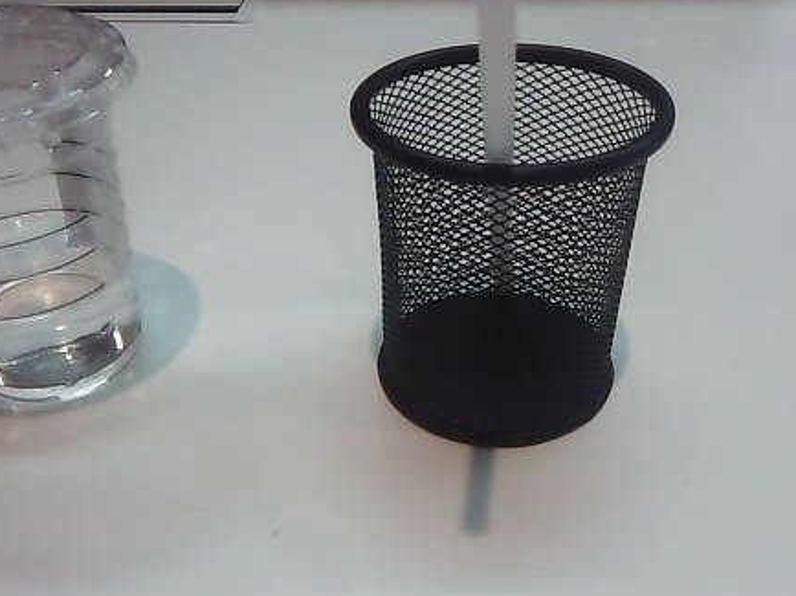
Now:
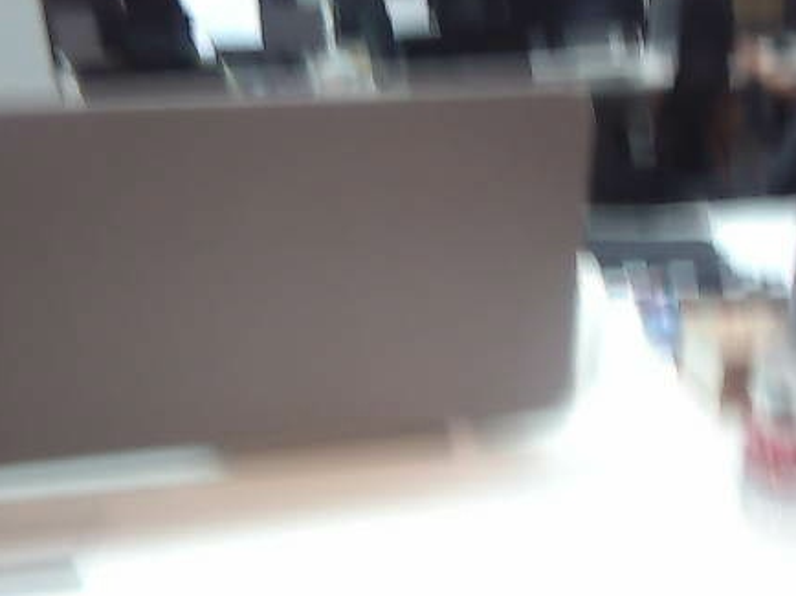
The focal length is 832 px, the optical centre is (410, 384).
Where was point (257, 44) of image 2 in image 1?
out of view
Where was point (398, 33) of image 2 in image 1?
out of view
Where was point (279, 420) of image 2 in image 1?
out of view
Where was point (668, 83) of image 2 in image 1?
out of view
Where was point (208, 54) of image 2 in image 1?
out of view
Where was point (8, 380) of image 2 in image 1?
out of view
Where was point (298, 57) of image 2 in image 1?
out of view
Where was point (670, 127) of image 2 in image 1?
out of view
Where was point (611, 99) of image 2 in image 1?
out of view
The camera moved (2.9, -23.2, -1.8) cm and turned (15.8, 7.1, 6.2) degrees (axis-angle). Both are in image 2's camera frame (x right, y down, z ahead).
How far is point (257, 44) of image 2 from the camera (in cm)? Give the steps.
Match in image 1: out of view, so can't triangulate
Depth by eye ≈ 323.5 cm
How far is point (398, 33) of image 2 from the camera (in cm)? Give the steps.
Match in image 1: out of view, so can't triangulate
Depth by eye ≈ 333.5 cm
